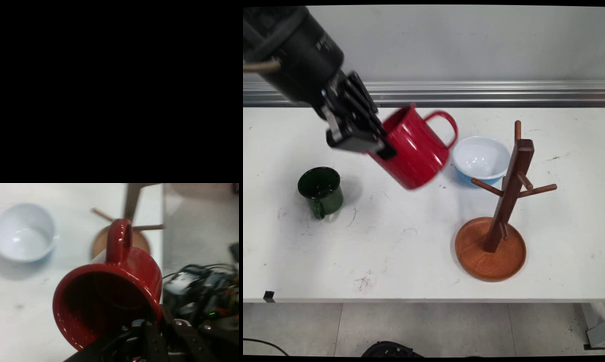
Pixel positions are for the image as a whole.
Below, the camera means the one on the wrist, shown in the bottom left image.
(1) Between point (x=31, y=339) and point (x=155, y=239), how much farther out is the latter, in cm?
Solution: Around 10.8 cm.
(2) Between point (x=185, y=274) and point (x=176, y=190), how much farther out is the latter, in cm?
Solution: Around 29.7 cm.
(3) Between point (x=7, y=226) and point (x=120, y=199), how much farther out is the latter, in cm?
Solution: Around 10.4 cm.
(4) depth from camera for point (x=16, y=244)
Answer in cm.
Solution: Around 54.9 cm.
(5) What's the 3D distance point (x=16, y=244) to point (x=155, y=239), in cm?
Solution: Around 35.1 cm.
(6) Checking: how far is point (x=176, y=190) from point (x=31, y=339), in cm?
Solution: Around 120.0 cm.
